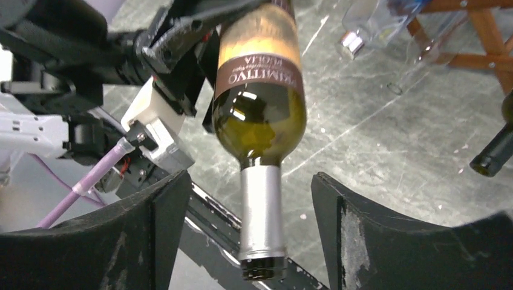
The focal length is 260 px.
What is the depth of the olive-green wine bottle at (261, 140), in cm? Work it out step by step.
Physical size ≈ 5.9 cm
Opposite edges: (223, 145), (302, 136)
Size in pixels = √((302 − 223)² + (145 − 136)²) = 80 px
Depth = focal length × physical size / size in pixels = 260 × 5.9 / 80 = 19.2 cm
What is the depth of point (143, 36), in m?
0.190
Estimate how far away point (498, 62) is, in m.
0.350
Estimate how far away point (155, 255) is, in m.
0.102
